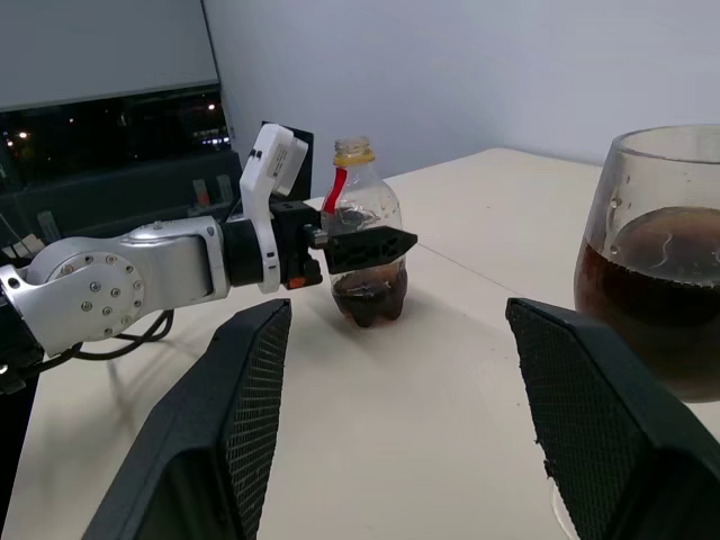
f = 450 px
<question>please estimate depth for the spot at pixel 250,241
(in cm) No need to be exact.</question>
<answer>30 cm</answer>
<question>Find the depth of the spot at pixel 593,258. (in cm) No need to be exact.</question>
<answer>16 cm</answer>
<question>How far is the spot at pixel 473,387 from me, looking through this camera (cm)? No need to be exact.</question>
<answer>30 cm</answer>
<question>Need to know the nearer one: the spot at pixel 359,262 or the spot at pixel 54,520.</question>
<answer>The spot at pixel 54,520</answer>
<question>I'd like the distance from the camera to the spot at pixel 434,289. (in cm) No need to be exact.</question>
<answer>41 cm</answer>
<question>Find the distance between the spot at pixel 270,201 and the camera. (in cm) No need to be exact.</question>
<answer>32 cm</answer>
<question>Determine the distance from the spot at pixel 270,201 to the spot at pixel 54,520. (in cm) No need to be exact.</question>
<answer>23 cm</answer>
